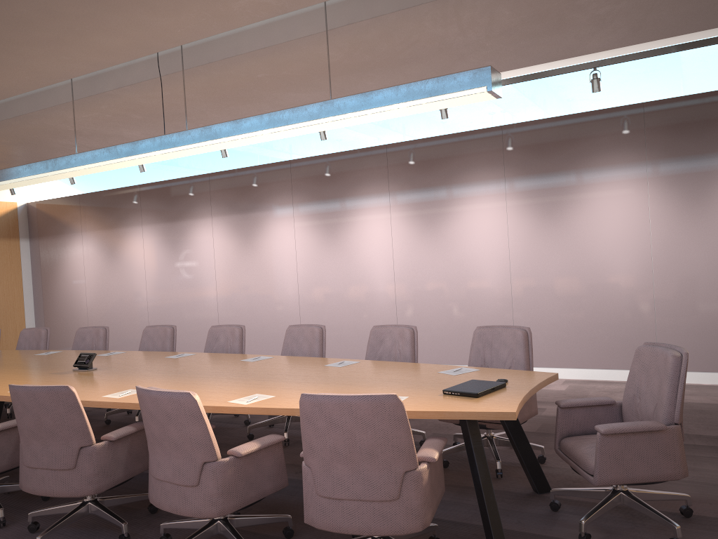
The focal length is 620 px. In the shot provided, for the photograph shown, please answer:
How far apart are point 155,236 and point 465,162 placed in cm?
548

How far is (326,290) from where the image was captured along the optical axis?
8.79 metres

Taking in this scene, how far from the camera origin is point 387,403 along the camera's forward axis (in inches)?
104

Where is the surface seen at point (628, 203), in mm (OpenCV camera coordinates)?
(2965, -721, 6838)

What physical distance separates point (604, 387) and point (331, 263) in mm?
3894

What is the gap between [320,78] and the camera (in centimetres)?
532

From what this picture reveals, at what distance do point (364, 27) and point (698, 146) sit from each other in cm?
420

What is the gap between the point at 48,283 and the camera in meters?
11.8

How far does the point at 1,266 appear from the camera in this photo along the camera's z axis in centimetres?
1152

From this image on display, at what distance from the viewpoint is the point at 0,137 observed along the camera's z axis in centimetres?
675

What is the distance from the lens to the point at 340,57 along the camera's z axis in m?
4.79

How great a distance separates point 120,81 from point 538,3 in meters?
3.38

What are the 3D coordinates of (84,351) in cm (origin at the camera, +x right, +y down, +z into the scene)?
(-288, 86, 652)

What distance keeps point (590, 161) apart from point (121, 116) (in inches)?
199

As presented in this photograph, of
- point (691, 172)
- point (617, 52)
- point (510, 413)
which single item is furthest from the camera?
point (617, 52)

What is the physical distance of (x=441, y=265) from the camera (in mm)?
7931

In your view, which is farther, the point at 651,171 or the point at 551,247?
the point at 551,247

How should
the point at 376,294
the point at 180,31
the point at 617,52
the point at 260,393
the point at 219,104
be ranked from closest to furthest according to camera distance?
1. the point at 260,393
2. the point at 180,31
3. the point at 219,104
4. the point at 617,52
5. the point at 376,294

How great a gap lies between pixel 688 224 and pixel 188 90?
5.21m

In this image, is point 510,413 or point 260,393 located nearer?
point 510,413

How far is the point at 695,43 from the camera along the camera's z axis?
5.35 metres

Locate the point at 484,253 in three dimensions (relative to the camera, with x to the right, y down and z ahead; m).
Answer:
(1.54, -0.20, 7.66)

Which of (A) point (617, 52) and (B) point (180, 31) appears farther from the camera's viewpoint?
(A) point (617, 52)
